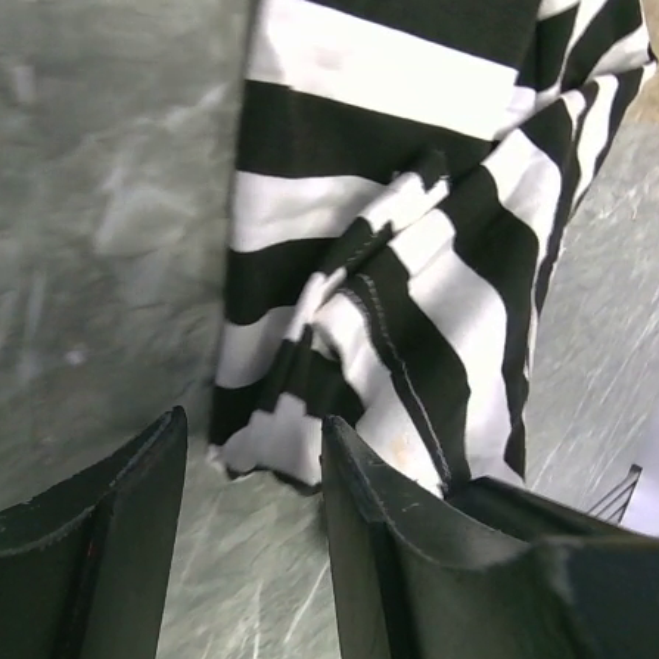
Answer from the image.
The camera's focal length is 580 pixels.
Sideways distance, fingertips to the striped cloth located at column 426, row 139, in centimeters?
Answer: Right 4.6 centimeters
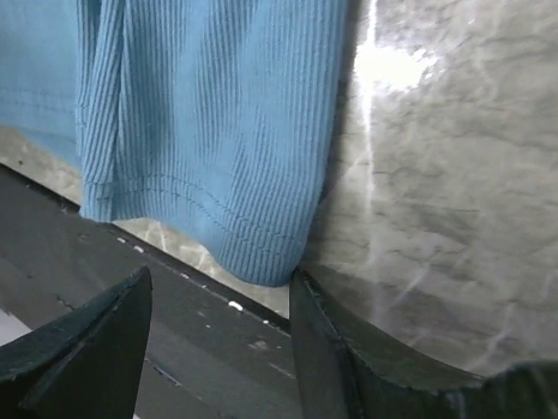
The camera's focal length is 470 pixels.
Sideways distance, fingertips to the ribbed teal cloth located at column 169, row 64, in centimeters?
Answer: Left 1.4 centimeters
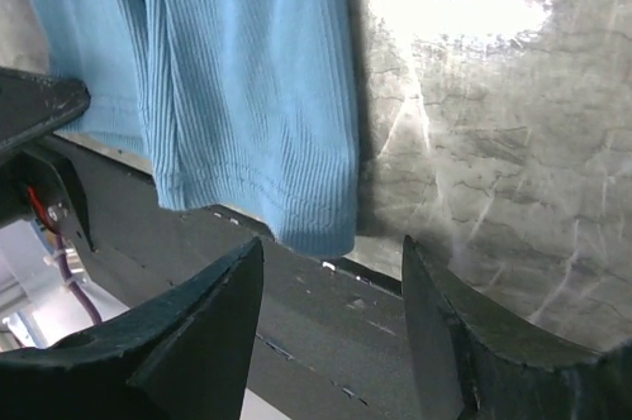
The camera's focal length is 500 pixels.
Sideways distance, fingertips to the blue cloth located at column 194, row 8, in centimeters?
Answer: Left 4.2 centimeters
